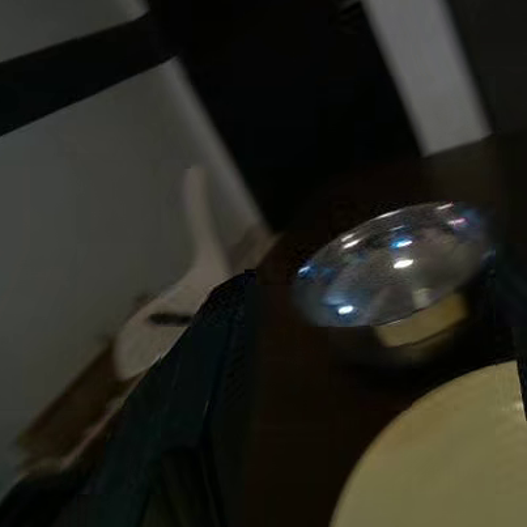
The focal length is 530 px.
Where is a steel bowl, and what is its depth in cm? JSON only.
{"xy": [390, 288], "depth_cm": 40.5}
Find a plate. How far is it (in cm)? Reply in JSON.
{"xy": [451, 467], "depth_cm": 27.5}
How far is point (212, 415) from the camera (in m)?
0.068
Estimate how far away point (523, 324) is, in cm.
9.3
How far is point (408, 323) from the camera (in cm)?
32.2
